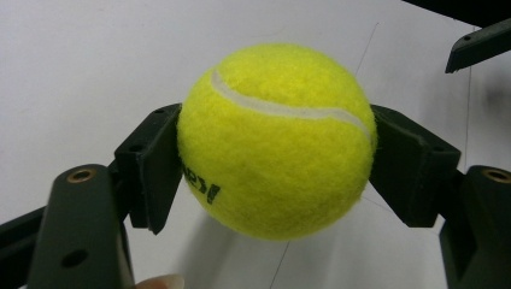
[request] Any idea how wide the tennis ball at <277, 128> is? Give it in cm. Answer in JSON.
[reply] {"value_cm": 6.5}
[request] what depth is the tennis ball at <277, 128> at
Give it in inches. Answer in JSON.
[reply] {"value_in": 2.8}
